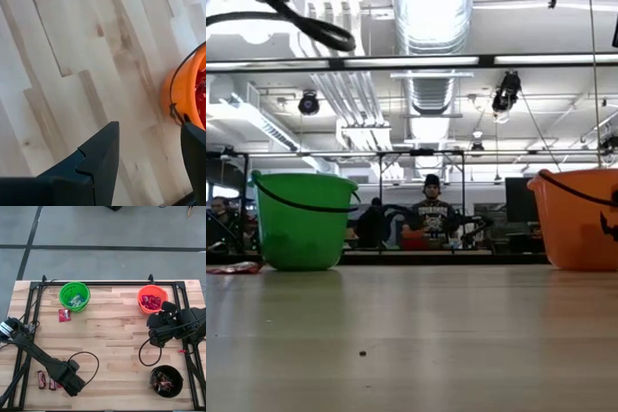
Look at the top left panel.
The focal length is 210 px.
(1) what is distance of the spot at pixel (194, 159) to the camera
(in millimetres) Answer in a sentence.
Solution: Measured from the camera, the spot at pixel (194, 159) is 86 mm away.
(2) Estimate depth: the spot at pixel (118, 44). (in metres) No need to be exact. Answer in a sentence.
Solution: From the viewpoint of this photo, the spot at pixel (118, 44) is 0.36 m away.
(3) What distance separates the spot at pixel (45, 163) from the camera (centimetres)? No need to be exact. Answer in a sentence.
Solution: The distance between the lens and the spot at pixel (45, 163) is 33 cm.
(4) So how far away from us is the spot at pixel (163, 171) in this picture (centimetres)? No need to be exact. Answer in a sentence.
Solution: The distance from the camera to the spot at pixel (163, 171) is 38 cm.
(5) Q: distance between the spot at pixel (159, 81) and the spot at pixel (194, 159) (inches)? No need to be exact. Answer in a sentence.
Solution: The direct distance between the spot at pixel (159, 81) and the spot at pixel (194, 159) works out to 12 in.
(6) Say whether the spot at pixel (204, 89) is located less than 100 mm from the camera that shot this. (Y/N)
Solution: N.
